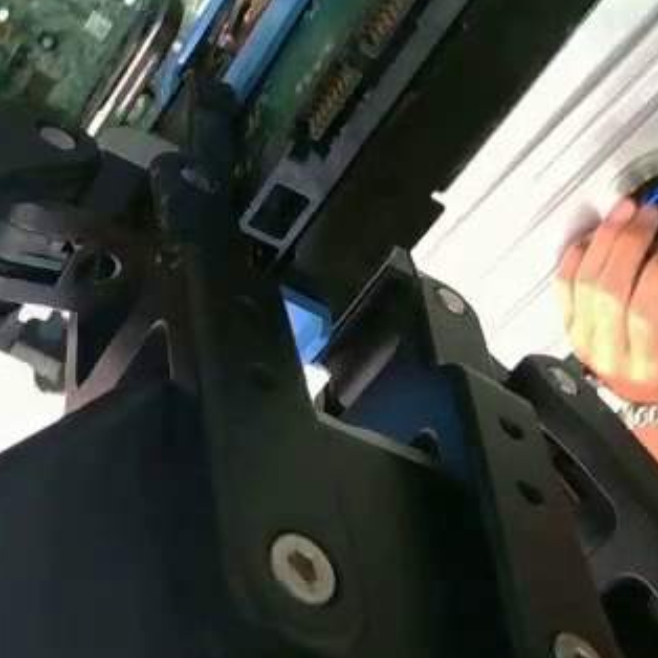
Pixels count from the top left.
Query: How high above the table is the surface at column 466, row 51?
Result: 13.7 inches
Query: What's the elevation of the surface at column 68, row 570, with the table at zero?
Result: 16.4 inches
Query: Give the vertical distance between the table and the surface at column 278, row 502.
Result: 16.1 inches
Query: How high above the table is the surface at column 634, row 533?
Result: 15.3 inches
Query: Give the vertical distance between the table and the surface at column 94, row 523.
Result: 16.2 inches
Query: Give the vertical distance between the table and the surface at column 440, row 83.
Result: 13.7 inches
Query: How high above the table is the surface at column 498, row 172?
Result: 0.0 inches
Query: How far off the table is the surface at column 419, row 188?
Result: 13.8 inches
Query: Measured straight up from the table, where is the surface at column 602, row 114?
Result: 0.0 inches
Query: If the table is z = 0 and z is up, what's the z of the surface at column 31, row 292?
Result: 14.7 inches
